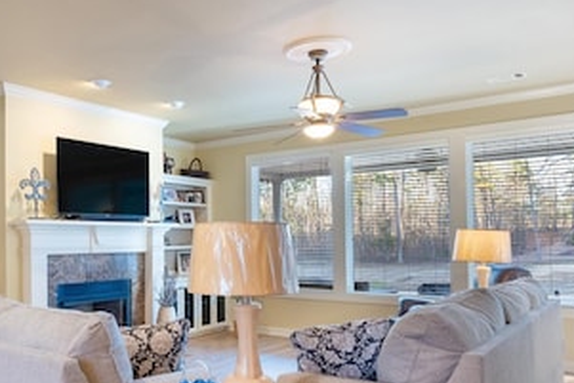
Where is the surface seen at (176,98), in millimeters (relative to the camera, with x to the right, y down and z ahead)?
(-1088, -897, 5463)

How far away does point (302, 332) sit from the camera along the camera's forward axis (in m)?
2.51

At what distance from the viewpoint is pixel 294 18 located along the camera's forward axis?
3.76 meters

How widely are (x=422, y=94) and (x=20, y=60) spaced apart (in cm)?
376

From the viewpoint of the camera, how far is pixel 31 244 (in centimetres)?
454

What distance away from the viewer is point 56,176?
16.5 ft

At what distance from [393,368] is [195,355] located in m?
3.74

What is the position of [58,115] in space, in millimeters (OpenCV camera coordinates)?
(-2175, -736, 5136)

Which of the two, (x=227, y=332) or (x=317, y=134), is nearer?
(x=317, y=134)

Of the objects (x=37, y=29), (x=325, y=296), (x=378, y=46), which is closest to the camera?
(x=37, y=29)

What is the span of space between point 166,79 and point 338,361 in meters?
3.20

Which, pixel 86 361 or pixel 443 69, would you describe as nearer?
pixel 86 361

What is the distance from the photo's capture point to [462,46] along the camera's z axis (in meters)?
4.59

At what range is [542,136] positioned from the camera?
610cm

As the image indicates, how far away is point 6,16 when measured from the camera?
3307mm

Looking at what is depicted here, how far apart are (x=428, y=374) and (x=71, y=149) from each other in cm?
393

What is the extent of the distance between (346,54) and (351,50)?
8 cm

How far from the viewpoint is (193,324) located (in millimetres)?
6977

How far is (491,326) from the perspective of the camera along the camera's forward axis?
101 inches

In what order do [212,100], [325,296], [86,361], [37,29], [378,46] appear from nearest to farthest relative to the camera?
[86,361] < [37,29] < [378,46] < [212,100] < [325,296]

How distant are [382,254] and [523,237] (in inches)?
53.6

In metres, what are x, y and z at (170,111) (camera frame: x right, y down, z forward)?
(-1.25, -0.84, 5.97)

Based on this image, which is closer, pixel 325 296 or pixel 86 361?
pixel 86 361
